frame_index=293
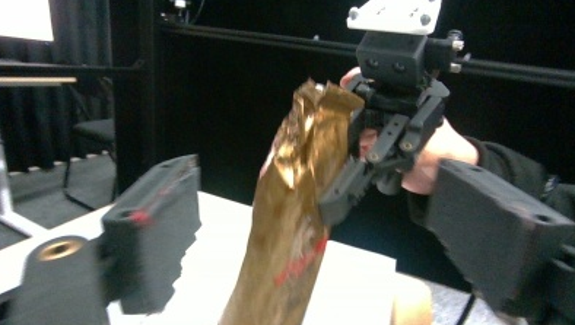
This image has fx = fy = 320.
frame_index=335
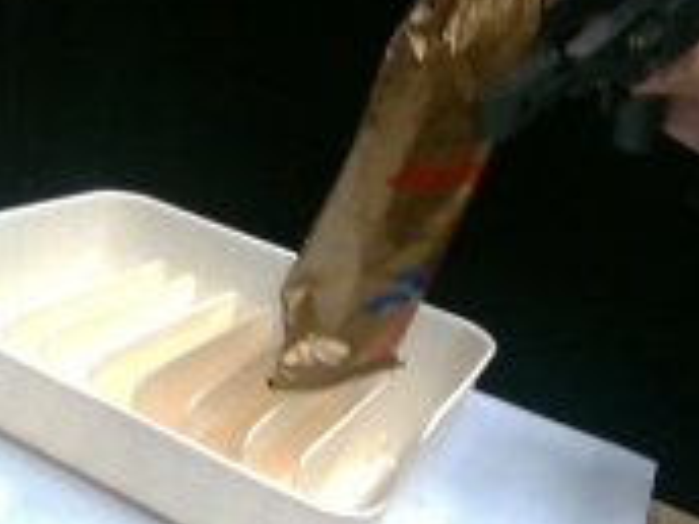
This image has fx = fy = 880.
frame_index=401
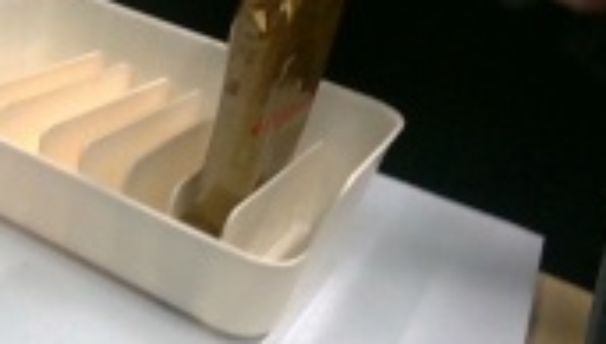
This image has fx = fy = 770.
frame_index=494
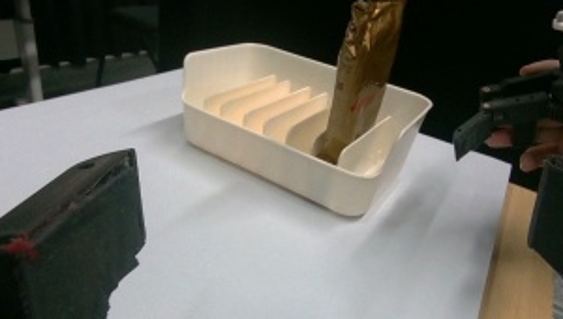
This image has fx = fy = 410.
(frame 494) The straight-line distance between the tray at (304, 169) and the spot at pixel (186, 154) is 13.5 cm.
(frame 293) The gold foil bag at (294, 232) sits 16.7 cm from the camera.
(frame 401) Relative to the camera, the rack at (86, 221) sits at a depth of 35.0 cm.
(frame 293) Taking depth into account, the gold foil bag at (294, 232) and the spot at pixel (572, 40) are 134.5 cm apart.
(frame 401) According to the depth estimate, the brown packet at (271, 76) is 33.2 cm from the camera.
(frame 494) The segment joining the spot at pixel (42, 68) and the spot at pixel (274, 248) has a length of 241.1 cm.
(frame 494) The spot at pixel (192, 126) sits 41.7 cm from the camera.
